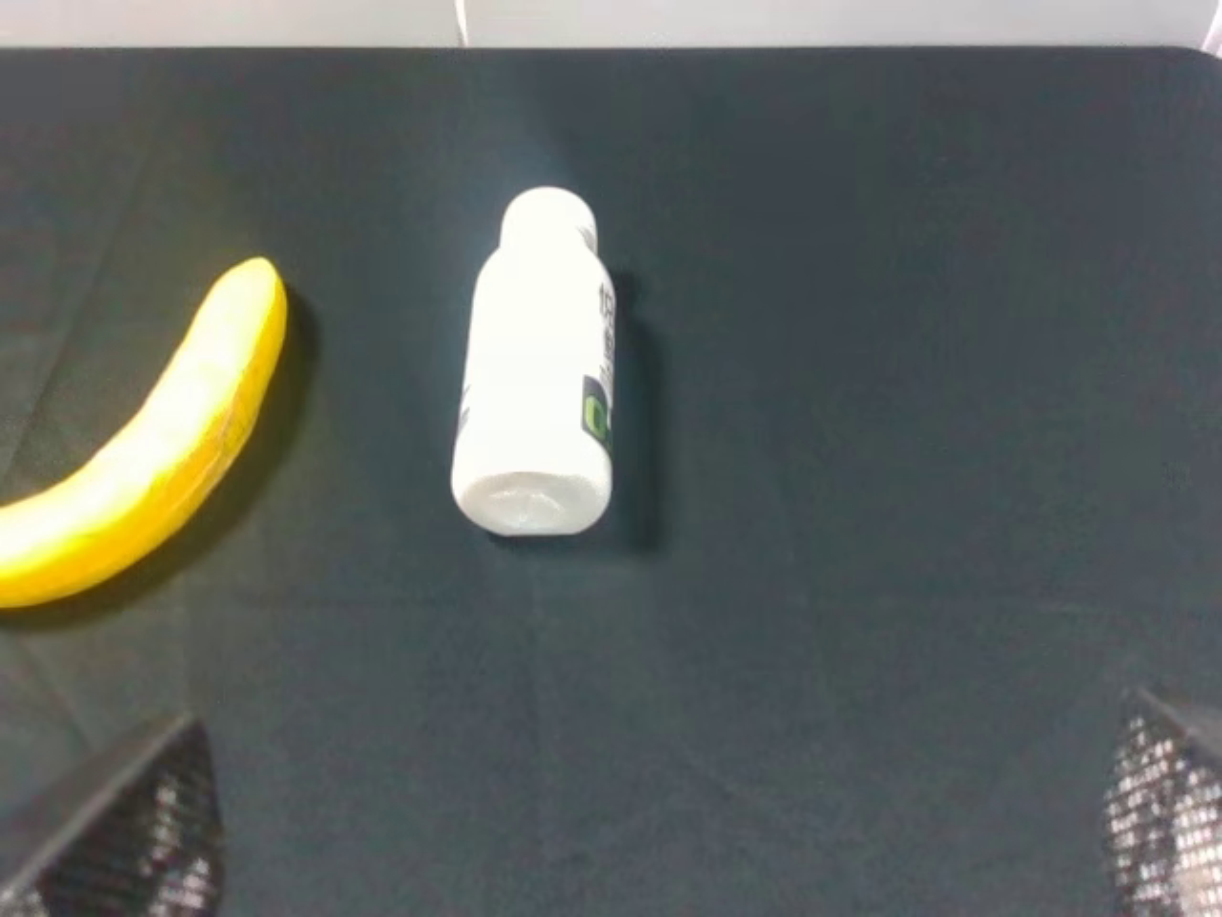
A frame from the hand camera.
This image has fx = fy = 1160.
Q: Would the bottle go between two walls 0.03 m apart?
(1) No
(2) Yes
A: (1)
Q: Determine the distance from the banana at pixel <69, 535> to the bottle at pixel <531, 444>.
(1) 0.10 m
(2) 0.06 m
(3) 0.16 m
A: (3)
